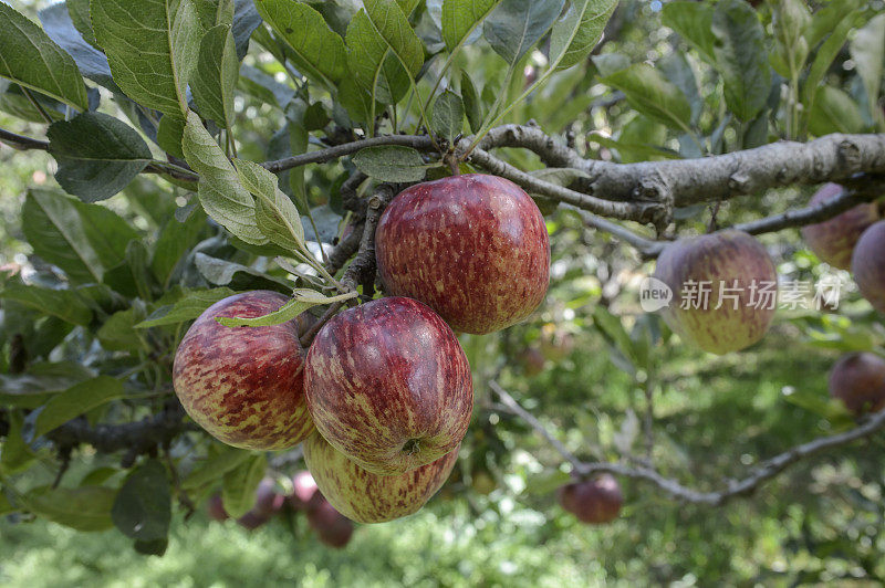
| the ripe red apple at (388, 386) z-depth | 33.0 cm |
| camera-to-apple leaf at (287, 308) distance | 30.6 cm |
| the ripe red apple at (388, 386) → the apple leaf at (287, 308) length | 5.7 cm |
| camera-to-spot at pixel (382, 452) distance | 34.2 cm |
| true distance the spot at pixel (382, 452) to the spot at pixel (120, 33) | 21.5 cm |
